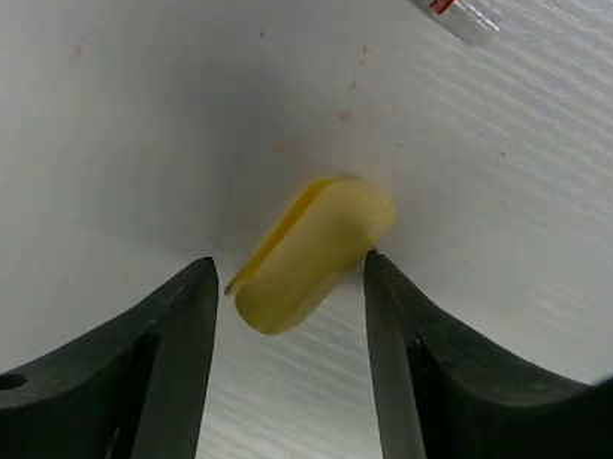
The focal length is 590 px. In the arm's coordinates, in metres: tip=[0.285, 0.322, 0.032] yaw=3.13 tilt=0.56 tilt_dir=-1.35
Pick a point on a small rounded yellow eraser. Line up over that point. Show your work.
Small rounded yellow eraser: pixel (316, 253)
Spot straight below the gripper: (290, 269)
Error right in the picture ≈ 0.008 m
Error up in the picture ≈ 0.007 m
Picture right, in the arm's axes = (cos(yaw), sin(yaw)) = (cos(3.13), sin(3.13)) = (-1.000, 0.012)
Picture up, in the arm's axes = (-sin(yaw), cos(yaw)) = (-0.012, -1.000)
Move = error right · picture right + error up · picture up = 0.008 · (-1.000, 0.012) + 0.007 · (-0.012, -1.000) = (-0.008, -0.007) m
Goal = tip + move = (0.285, 0.322) + (-0.008, -0.007) = (0.277, 0.315) m
Distance to move = √((-0.008)² + (-0.007)²) = 0.011 m
Lined up before the move (within 0.02 m)? 0.011 < 0.02, so yes
